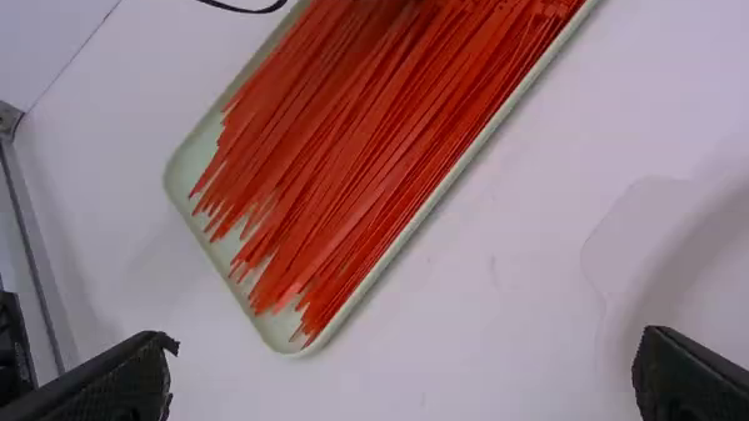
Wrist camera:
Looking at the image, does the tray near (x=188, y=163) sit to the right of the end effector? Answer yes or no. no
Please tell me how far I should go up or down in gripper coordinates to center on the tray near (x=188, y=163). down 11.2 centimetres
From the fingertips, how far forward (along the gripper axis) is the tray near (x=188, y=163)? 34.2 centimetres
